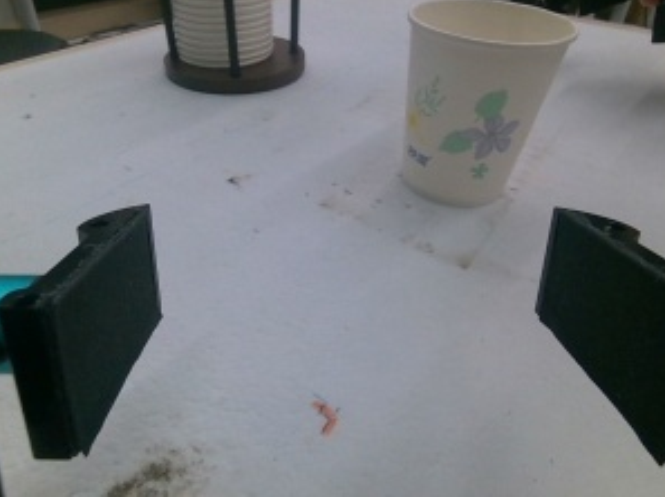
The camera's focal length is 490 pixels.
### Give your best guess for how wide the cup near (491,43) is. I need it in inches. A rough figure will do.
Looks like 2 in.

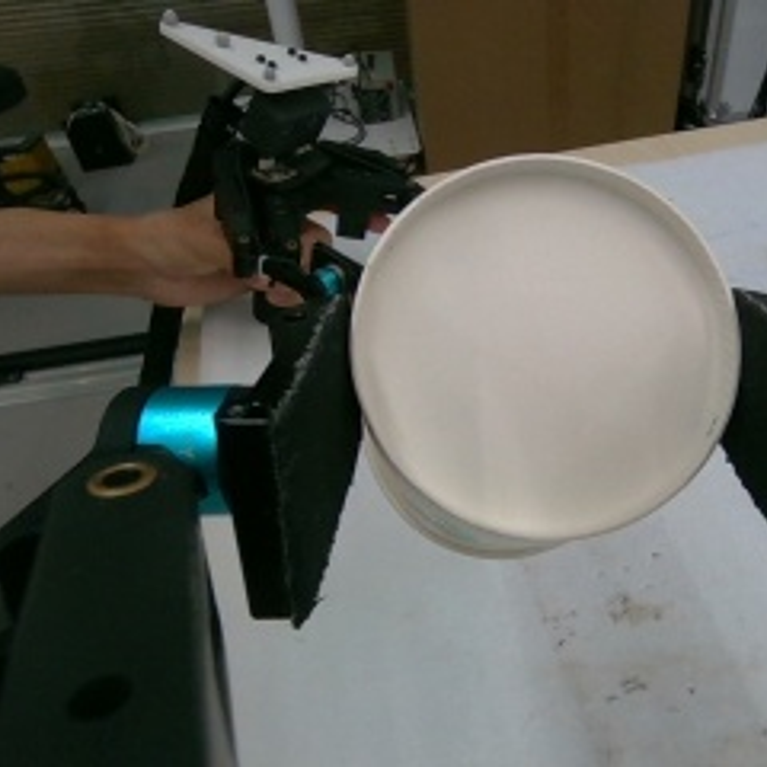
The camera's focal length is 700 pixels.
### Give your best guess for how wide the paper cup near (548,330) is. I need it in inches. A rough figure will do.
Looks like 2 in.

